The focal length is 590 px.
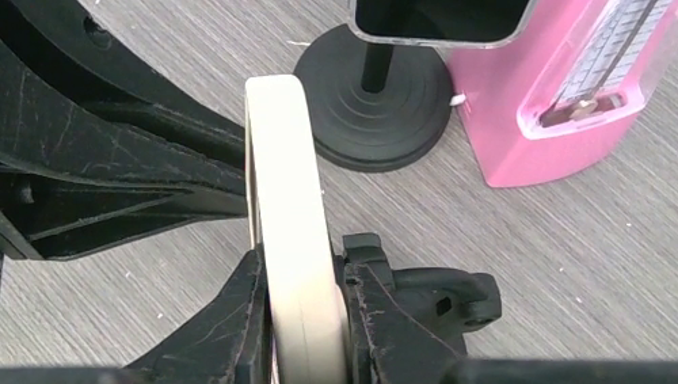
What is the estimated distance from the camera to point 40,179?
0.514 ft

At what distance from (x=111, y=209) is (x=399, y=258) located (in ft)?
0.791

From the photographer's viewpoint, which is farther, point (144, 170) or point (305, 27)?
point (305, 27)

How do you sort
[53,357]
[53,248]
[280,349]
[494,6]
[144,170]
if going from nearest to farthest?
[280,349]
[144,170]
[53,248]
[494,6]
[53,357]

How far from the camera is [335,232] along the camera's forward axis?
0.387 m

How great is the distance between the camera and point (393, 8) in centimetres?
24.3

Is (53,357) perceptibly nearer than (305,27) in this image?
Yes

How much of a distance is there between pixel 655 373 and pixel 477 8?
228mm

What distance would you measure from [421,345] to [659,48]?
276 millimetres

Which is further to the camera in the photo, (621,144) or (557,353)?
(621,144)

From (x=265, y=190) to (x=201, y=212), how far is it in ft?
0.282

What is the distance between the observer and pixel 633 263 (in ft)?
1.269

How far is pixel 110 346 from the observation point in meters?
0.359

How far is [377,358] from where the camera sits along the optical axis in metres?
0.082

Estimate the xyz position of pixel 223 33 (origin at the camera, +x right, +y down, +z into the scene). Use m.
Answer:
(-0.085, -0.116, 0.431)

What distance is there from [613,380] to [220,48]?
0.422m

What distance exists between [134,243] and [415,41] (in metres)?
0.229

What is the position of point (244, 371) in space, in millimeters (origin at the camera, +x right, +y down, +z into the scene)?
(-14, 26, 85)

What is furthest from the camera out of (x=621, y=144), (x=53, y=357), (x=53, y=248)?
(x=621, y=144)

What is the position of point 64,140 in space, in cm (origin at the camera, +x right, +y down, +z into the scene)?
(-6.3, -1.2, 13.3)

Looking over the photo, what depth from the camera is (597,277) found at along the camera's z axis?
0.383m

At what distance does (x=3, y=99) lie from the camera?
0.114m

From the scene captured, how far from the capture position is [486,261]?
1.262 feet
